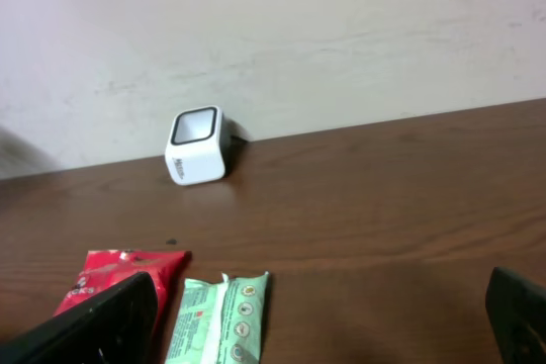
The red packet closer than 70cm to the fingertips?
yes
